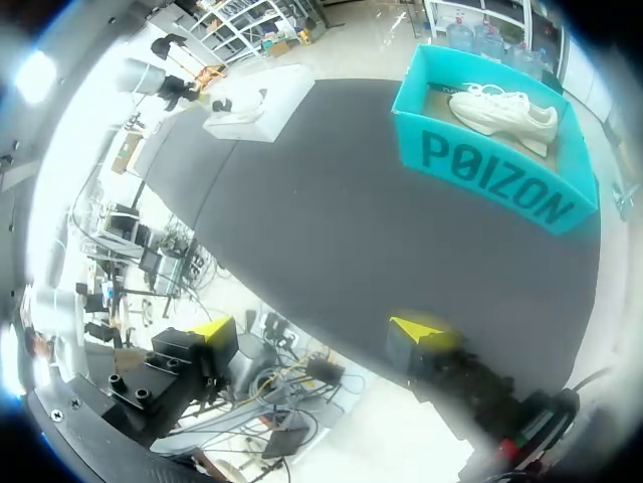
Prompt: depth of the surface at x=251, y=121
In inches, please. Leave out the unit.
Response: 20.2

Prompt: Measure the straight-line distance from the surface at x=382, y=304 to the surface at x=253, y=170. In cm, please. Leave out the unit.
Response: 51.2

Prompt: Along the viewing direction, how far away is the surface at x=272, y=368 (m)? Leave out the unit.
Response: 1.064

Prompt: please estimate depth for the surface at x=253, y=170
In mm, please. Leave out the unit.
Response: 600

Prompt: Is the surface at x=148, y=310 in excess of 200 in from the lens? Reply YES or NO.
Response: NO.

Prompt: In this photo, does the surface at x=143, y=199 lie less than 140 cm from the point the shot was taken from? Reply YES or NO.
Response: NO.

